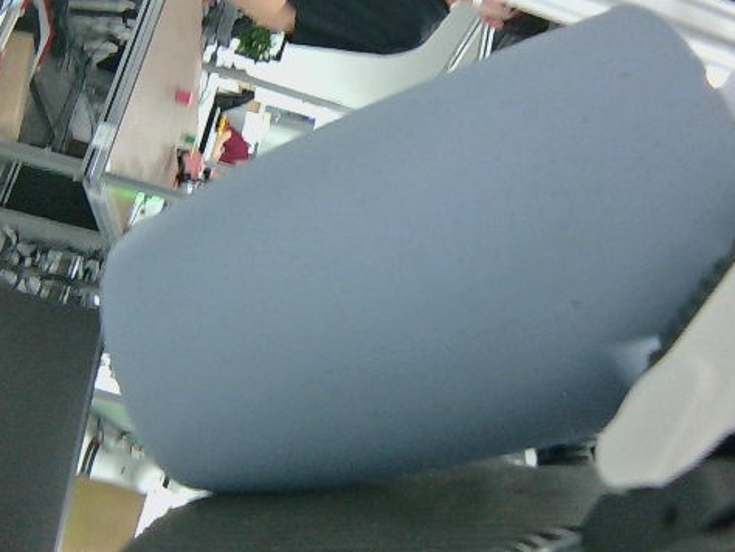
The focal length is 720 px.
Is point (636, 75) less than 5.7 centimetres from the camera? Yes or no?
No
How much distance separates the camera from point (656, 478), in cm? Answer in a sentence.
The camera sees point (656, 478) at a depth of 7.9 centimetres.
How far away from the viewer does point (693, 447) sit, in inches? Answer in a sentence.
The depth of point (693, 447) is 3.0 inches.
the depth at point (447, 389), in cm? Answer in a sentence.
The camera sees point (447, 389) at a depth of 11.3 centimetres.
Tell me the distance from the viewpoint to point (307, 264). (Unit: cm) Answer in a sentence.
Measured from the camera, point (307, 264) is 11.5 centimetres away.
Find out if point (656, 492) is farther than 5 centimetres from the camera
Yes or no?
Yes
